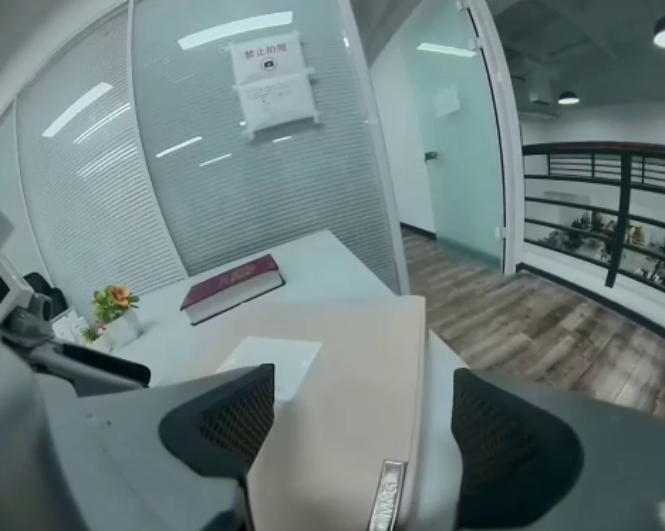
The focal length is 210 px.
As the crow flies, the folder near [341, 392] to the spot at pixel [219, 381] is 0.077 meters.
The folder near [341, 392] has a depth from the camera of 0.118 meters.
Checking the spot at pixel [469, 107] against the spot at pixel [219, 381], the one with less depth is the spot at pixel [219, 381].
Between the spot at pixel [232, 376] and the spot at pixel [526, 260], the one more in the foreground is the spot at pixel [232, 376].
